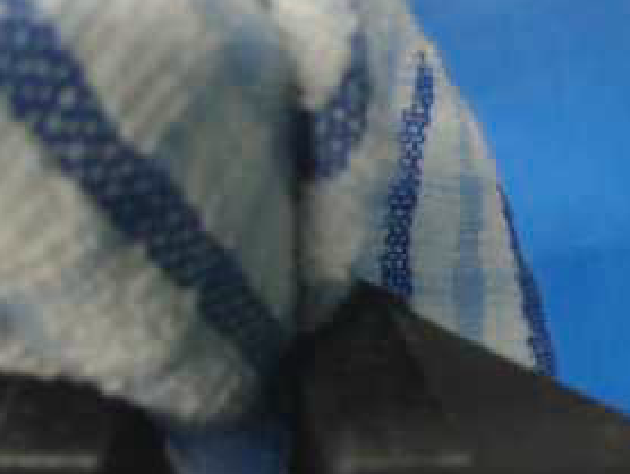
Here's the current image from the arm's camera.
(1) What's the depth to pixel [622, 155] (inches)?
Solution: 17.7in
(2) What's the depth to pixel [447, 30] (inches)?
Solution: 19.4in
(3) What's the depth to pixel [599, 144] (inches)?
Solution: 17.8in
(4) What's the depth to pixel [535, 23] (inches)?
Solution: 19.4in
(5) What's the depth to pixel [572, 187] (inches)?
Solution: 17.4in
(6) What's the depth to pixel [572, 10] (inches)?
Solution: 19.5in
